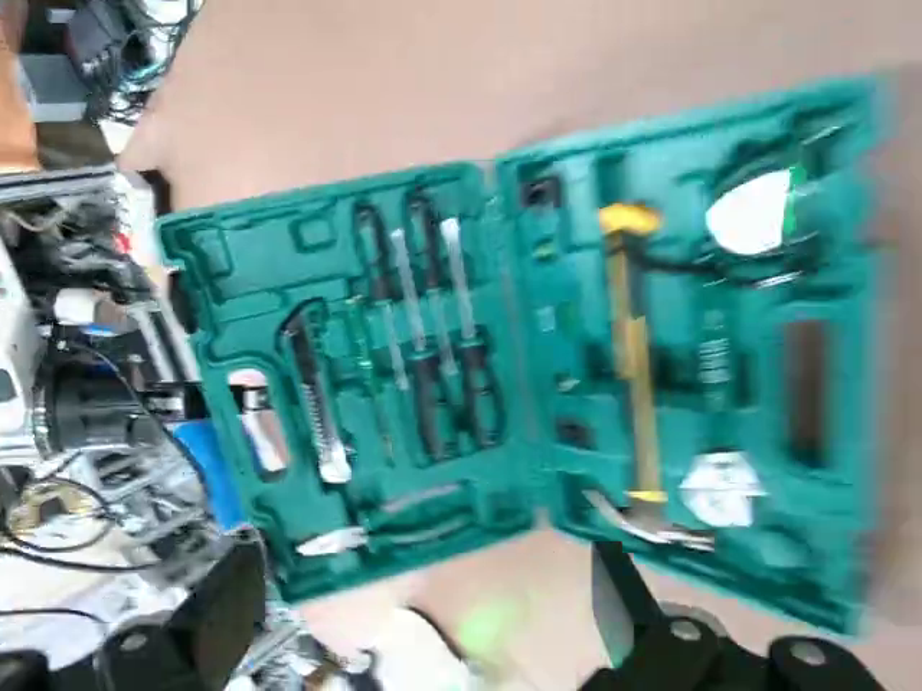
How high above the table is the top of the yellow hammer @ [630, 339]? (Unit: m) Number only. 0.03
